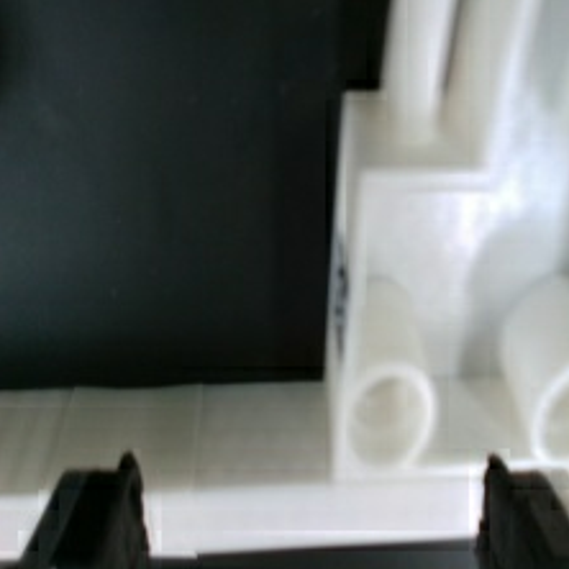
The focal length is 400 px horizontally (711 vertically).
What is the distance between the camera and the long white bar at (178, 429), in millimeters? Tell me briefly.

Depth: 155 mm.

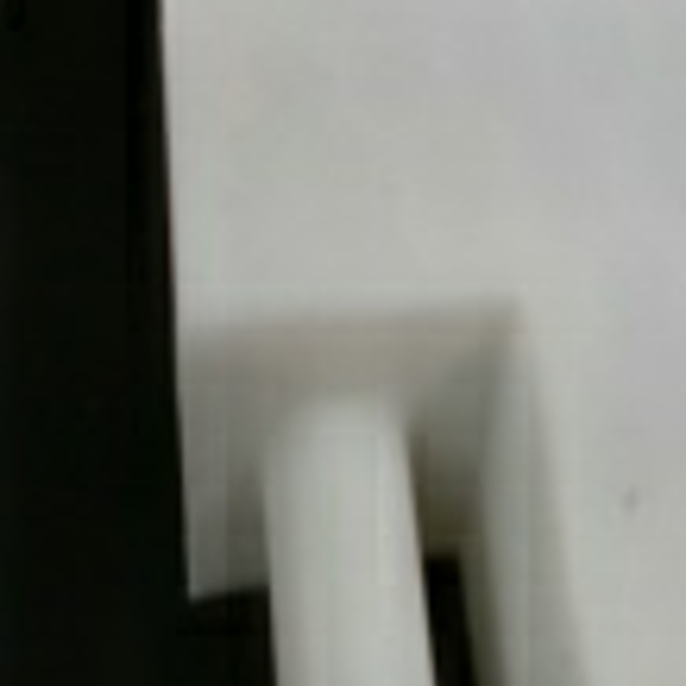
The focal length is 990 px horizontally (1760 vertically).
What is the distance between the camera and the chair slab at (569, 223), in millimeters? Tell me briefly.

Depth: 103 mm.

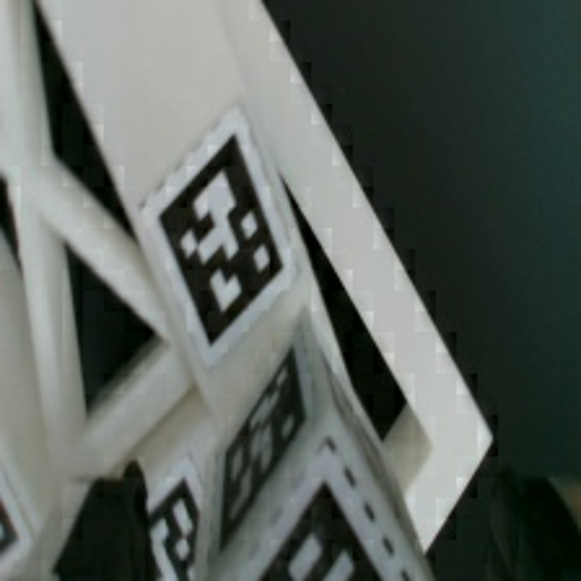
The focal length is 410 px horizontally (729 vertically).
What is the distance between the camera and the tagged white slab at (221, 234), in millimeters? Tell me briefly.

Depth: 111 mm.

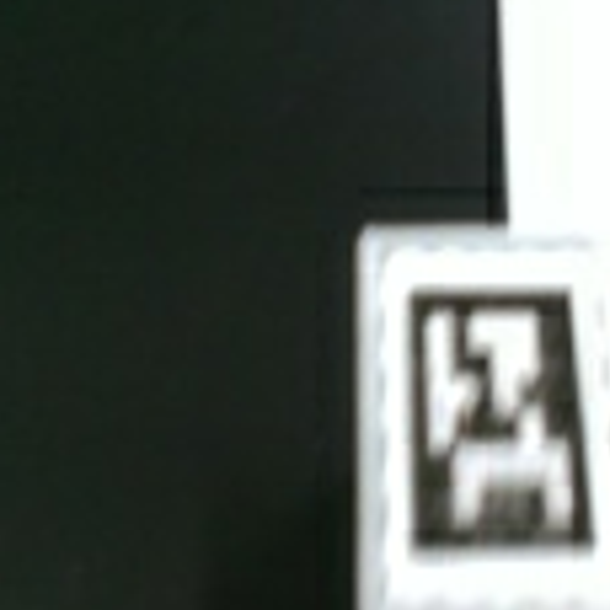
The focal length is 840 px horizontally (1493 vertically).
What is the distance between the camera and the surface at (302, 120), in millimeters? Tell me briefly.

Depth: 149 mm.

